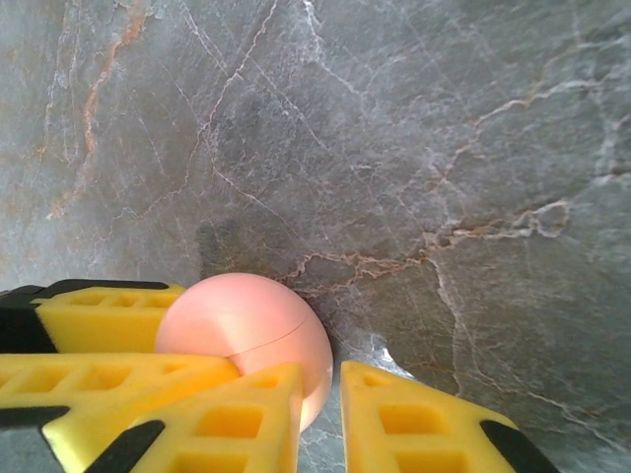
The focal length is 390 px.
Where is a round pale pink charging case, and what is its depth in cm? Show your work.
Location: (242, 317)
Edges: (180, 296), (331, 380)
Apparent span = √((331 − 180)² + (380 − 296)²) = 173 px
Real span ≈ 4.6 cm
Depth = focal length × real span / apparent span = 390 × 4.6 / 173 = 10.4 cm
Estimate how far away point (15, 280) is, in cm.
33.3
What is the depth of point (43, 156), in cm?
20.6
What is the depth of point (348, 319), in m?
0.10
